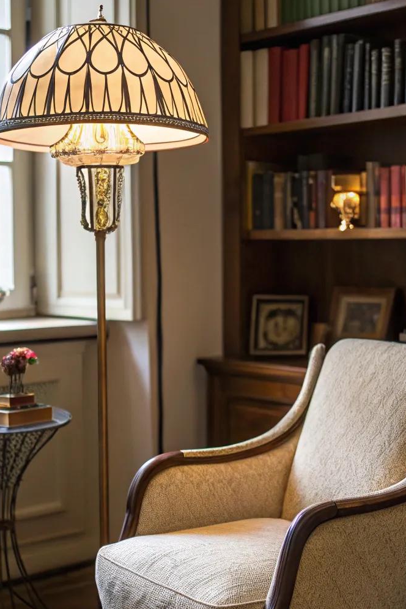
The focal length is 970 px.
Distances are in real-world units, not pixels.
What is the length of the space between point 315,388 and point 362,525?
662 mm

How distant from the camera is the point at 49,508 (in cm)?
339

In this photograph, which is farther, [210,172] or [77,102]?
[210,172]

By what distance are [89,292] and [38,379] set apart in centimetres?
37

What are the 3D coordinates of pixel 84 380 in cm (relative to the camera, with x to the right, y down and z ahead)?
(-43, 27, 348)

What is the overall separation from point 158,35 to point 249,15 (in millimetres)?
358

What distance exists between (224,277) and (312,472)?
119 centimetres

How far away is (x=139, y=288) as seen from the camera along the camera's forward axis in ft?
10.7

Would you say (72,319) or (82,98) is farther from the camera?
(72,319)

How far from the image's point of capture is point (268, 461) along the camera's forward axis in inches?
101

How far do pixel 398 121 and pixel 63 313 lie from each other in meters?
1.37

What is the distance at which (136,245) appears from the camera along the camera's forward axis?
129 inches

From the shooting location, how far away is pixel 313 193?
331 cm

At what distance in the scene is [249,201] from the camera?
344cm

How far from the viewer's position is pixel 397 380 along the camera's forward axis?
7.70 ft

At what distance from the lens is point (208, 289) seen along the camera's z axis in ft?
11.4

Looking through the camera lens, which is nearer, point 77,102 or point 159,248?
point 77,102

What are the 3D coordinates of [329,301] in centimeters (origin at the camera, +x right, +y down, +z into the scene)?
(46, -1, 351)

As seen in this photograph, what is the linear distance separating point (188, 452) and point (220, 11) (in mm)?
1738

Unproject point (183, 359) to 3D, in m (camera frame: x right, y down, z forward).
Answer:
(-0.07, 0.19, 3.40)

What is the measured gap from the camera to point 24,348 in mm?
2954
